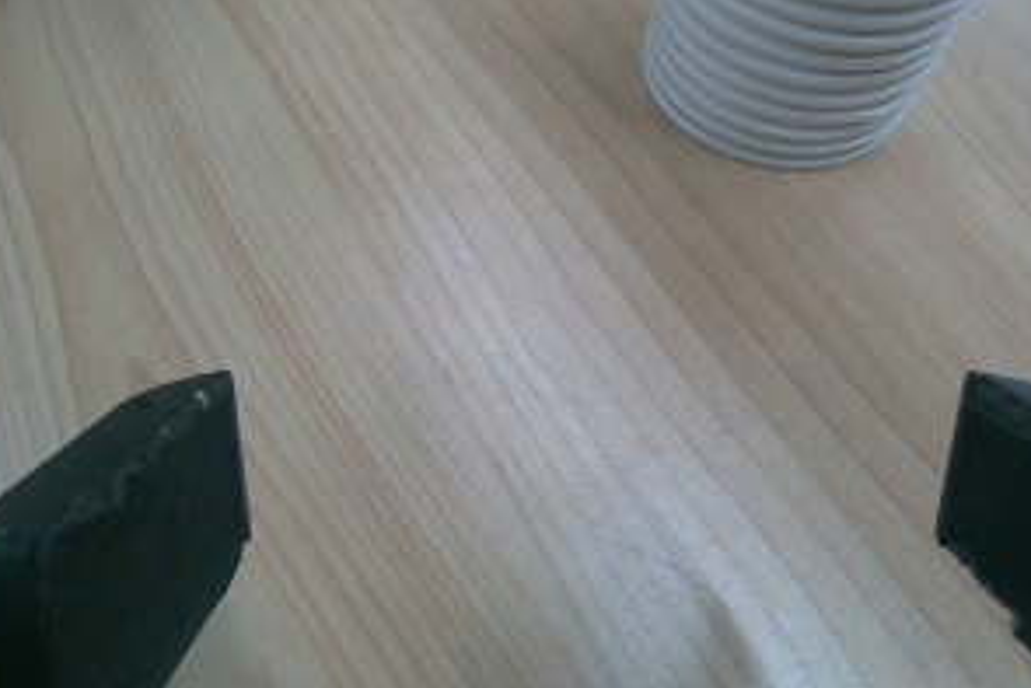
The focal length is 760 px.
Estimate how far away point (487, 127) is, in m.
0.197
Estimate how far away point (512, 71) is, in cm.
20.8
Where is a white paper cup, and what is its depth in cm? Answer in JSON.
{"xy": [805, 22], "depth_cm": 15.7}
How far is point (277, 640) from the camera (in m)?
0.134
